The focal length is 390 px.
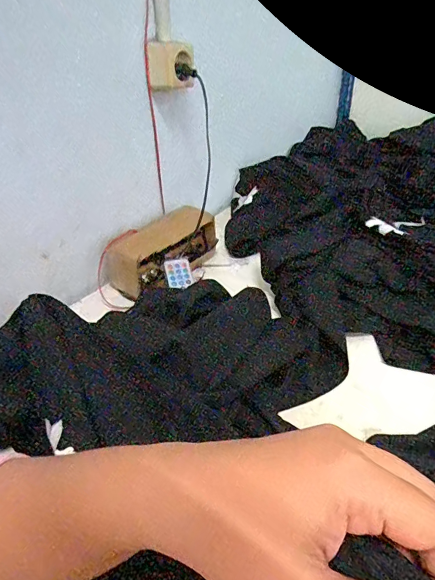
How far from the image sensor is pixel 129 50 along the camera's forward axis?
1.702 feet

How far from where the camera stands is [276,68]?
2.824 ft

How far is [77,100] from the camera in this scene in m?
0.457

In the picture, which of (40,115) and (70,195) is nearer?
(40,115)

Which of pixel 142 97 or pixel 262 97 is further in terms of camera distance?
pixel 262 97

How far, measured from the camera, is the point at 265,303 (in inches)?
19.05

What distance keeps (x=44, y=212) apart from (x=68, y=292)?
0.153m

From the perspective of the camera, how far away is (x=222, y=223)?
2.558 feet

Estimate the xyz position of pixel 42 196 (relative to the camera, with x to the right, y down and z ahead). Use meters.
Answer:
(-0.211, -0.113, 0.477)

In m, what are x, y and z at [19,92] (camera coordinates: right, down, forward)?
(-0.179, -0.178, 0.357)

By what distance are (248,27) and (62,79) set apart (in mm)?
490

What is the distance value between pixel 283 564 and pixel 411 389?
0.384m

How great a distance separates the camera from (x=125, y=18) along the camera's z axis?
49.6cm

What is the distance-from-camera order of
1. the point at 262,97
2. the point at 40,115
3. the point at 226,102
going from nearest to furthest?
the point at 40,115
the point at 226,102
the point at 262,97

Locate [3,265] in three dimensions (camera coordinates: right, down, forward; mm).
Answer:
(-265, -31, 490)

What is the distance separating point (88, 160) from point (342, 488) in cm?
49.9

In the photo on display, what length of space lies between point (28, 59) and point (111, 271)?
30.2 cm

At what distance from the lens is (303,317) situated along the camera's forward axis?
517 millimetres

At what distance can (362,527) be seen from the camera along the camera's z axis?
0.145 m

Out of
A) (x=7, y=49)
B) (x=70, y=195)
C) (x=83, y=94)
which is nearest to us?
(x=7, y=49)

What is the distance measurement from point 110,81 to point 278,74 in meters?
0.509

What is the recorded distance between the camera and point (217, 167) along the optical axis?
2.574 feet

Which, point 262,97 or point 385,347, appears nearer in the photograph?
point 385,347
